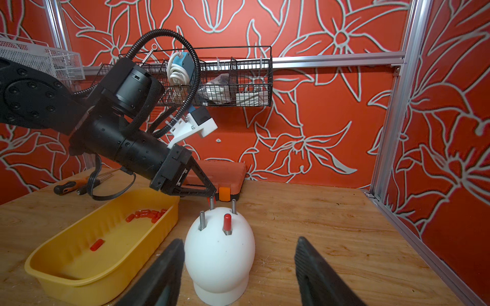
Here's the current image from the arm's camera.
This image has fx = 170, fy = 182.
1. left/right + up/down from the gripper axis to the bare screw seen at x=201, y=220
Left by 64 millimetres, down by 134 millimetres
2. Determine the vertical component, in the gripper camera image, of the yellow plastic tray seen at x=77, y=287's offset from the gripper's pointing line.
Down by 186 millimetres
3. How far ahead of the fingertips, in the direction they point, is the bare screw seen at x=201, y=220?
Roughly 139 millimetres
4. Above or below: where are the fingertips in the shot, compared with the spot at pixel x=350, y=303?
Above
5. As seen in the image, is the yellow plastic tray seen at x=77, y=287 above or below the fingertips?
Below
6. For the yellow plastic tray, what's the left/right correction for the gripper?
Left by 233 millimetres
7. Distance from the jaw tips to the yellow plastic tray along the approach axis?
Roughly 72 millimetres
